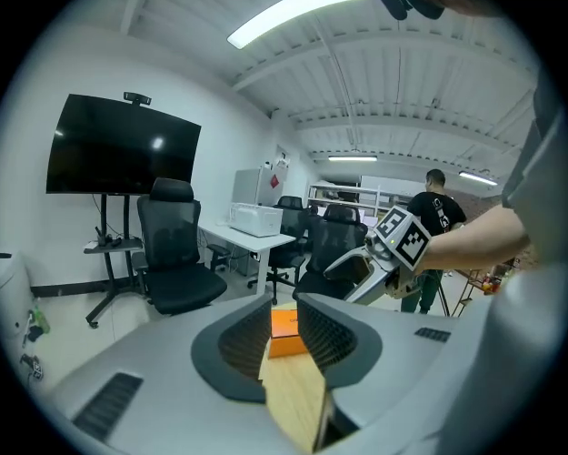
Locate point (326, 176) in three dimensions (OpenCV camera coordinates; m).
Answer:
(2.064, -2.488, 6.182)

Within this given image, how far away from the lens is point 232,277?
2364 millimetres

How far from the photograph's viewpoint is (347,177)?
5931 millimetres

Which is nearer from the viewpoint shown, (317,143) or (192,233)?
(192,233)

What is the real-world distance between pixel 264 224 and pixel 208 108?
7.907 feet

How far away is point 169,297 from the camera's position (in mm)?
709

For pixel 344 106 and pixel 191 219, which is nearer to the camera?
pixel 191 219

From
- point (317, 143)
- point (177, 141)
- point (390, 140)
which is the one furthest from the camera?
point (317, 143)

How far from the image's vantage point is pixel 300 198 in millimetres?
2456

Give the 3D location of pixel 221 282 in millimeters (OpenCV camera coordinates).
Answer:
(-523, 461, 1041)

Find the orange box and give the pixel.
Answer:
[284,321]

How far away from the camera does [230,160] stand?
2449 millimetres

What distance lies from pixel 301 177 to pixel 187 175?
4129 mm

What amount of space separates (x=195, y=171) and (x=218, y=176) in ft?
1.468

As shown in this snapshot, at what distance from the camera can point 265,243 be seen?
1218 mm

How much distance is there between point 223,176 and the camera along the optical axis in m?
2.398

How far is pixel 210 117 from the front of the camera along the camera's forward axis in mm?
1862

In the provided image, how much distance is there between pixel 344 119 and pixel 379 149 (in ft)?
7.622
